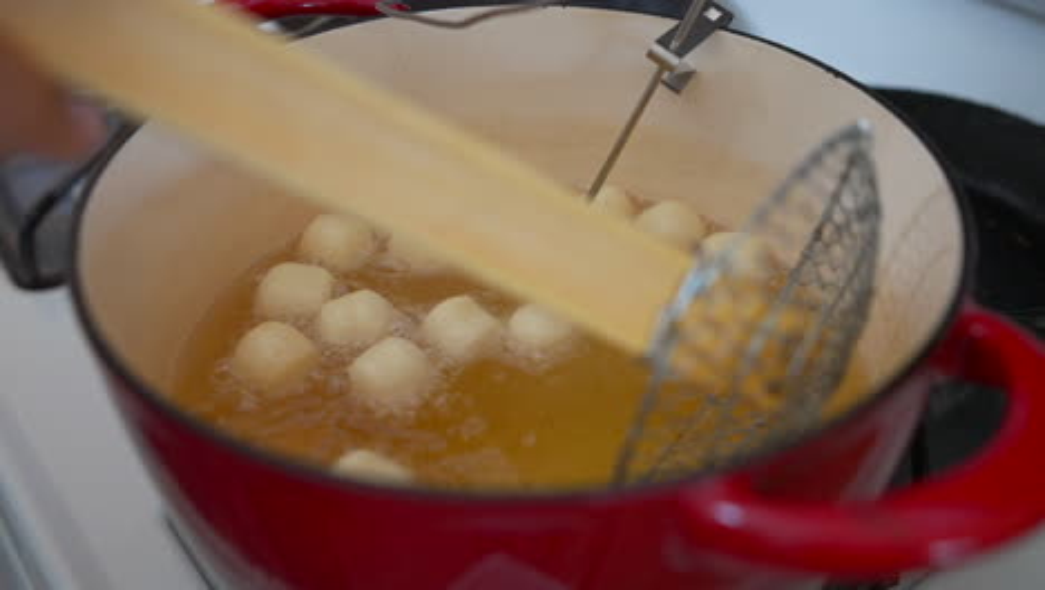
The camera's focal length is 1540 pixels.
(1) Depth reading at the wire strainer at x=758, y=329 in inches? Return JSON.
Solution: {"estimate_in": 17}
